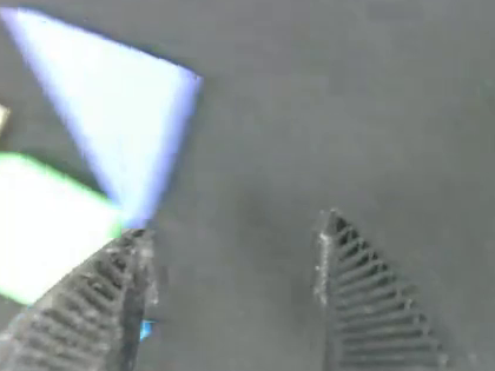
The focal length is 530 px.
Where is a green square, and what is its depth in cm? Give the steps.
Pixel: (25, 226)
Edges: (7, 297), (63, 175)
Size in pixels = sqrt((63 - 7)^2 + (297 - 175)^2) = 134 px
Physical size: about 3.7 cm
Depth = focal length * physical size / size in pixels = 530 * 3.7 / 134 = 14.6 cm
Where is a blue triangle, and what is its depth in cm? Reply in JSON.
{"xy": [112, 101], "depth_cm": 15.1}
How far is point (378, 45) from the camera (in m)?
0.161
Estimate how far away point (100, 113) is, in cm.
15.1
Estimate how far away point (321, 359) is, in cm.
17.4
